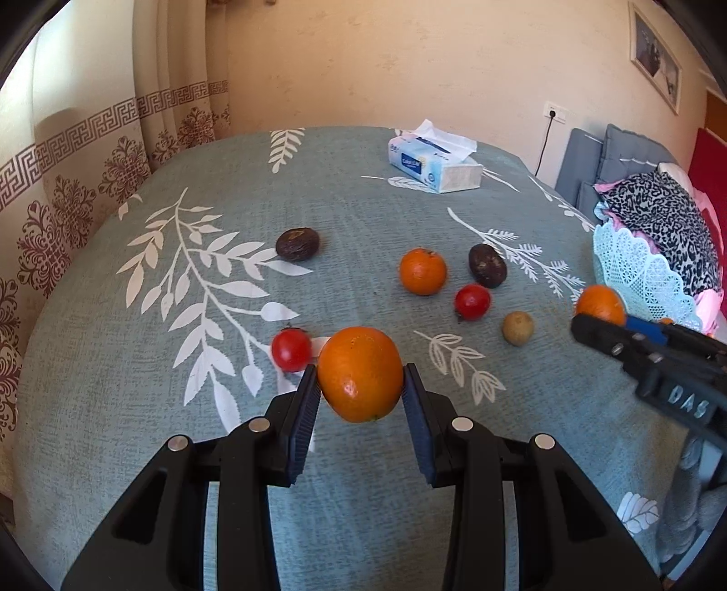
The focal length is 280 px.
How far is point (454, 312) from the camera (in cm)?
21.5
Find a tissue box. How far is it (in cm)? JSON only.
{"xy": [425, 161], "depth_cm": 34.2}
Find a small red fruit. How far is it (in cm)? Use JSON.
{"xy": [473, 300], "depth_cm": 19.6}
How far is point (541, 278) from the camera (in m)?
0.251
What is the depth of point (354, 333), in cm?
11.4
